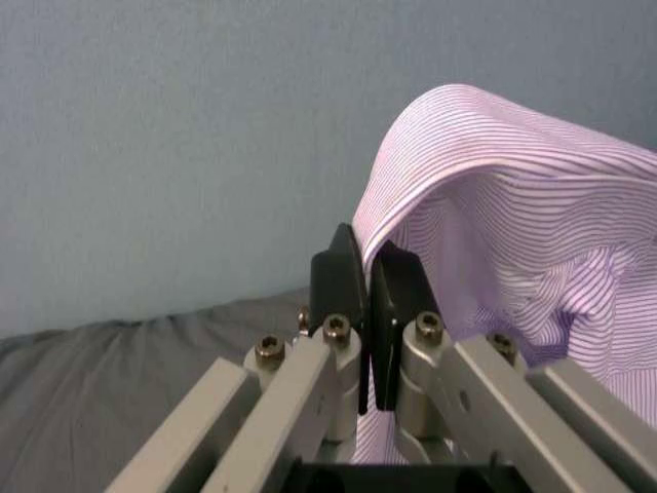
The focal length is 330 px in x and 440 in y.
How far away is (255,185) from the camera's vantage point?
15.68 inches

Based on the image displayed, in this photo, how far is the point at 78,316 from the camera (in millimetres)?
511

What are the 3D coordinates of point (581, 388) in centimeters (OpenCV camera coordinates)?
(5.6, 2.3, 7.2)

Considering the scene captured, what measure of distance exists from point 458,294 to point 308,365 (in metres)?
0.11

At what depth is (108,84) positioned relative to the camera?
13.32 inches

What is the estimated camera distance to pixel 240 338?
43.6cm

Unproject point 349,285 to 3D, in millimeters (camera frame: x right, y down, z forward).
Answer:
(8, 9, 109)

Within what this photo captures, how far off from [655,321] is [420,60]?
0.25 meters

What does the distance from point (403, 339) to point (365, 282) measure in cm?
2.9

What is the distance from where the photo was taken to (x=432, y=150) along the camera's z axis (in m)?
0.12

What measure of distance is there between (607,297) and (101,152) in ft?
1.49

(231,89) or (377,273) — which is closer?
(377,273)

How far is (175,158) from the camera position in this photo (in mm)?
380

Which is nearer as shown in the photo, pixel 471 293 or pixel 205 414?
pixel 205 414

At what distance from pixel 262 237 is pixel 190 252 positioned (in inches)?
3.98

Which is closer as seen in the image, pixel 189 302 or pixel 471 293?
pixel 471 293

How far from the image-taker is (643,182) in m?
0.12

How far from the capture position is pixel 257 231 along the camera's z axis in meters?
0.43

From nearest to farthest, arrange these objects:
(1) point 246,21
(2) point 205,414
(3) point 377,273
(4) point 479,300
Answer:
(2) point 205,414, (3) point 377,273, (4) point 479,300, (1) point 246,21

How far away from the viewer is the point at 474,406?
7.5 cm

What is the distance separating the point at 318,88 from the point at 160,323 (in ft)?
1.13

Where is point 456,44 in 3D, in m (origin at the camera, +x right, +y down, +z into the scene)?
(0.127, -0.148, 0.321)

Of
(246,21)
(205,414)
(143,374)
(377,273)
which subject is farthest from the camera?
(143,374)
